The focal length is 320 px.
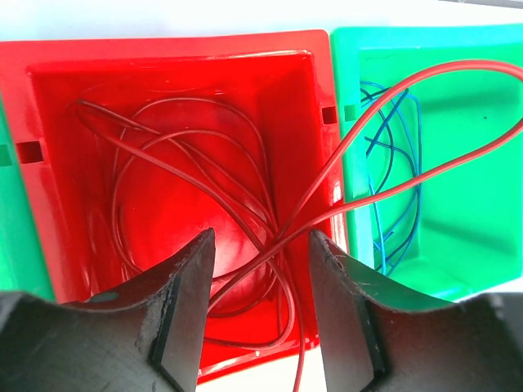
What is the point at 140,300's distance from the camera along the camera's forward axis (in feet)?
0.23

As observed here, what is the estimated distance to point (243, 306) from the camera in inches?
8.42

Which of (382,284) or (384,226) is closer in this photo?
(382,284)

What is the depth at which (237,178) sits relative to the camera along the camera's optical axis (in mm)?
201

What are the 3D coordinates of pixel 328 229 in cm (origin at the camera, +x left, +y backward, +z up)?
(-2.9, -14.5, -1.4)

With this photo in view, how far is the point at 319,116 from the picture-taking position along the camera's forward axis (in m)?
0.14

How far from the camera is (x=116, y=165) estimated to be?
177mm

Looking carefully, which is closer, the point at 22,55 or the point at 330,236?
the point at 22,55

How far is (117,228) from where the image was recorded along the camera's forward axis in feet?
0.59

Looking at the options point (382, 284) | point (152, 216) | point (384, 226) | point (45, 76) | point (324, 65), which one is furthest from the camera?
point (384, 226)

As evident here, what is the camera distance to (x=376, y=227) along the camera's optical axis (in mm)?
237

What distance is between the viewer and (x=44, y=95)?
0.11 meters

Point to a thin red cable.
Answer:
(392,91)

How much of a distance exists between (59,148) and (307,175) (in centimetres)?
10.4

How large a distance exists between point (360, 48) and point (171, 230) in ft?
0.46

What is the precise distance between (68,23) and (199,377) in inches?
7.89

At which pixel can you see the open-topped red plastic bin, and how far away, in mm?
(49, 164), 106 mm

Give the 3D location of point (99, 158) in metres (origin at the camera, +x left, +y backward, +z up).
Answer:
(0.090, -0.174, 0.022)

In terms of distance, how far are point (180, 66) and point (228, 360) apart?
0.15 metres
